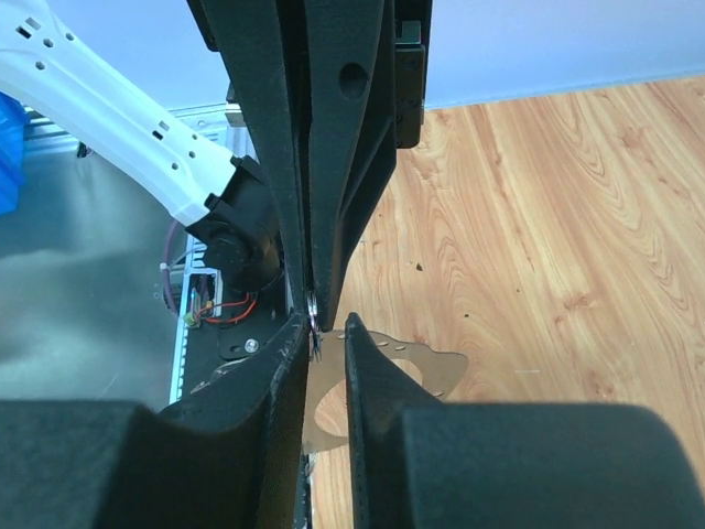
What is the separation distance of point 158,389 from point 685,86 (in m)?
0.769

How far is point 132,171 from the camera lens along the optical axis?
37.8cm

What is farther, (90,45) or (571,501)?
(90,45)

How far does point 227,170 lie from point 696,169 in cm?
54.6

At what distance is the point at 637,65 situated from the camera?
0.701 metres

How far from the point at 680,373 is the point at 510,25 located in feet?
1.555

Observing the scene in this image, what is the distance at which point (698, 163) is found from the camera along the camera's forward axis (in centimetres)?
57.4

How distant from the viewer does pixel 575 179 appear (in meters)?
0.574

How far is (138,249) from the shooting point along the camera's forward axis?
56.4 centimetres

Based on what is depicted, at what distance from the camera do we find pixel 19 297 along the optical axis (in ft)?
1.767

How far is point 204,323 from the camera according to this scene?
1.640 feet

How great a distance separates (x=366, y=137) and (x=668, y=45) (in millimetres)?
739

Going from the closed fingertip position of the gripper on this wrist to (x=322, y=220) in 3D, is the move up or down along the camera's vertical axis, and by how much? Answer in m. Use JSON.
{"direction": "up", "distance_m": 0.032}

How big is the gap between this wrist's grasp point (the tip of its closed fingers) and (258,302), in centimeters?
36.7

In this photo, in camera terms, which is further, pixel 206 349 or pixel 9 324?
pixel 9 324

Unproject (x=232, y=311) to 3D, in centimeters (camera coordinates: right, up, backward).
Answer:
(-12.7, -5.0, -50.1)

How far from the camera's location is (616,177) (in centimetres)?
57.1

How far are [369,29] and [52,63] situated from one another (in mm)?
313

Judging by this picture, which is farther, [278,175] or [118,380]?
[118,380]

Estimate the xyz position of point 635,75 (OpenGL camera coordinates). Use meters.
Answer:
(0.426, 0.285, -0.714)

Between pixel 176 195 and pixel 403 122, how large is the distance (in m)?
0.266

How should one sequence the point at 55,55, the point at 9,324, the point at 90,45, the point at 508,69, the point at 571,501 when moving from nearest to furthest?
the point at 571,501 → the point at 55,55 → the point at 9,324 → the point at 90,45 → the point at 508,69

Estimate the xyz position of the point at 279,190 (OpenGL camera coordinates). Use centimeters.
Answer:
(-2.2, 2.2, -14.2)

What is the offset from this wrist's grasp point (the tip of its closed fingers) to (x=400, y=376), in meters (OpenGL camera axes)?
(0.018, -0.003, 0.055)

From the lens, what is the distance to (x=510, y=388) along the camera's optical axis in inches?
17.44

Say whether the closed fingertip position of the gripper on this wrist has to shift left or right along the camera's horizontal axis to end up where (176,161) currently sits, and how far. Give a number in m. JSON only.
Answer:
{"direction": "left", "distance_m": 0.133}

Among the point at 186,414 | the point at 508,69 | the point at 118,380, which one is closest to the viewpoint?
the point at 186,414
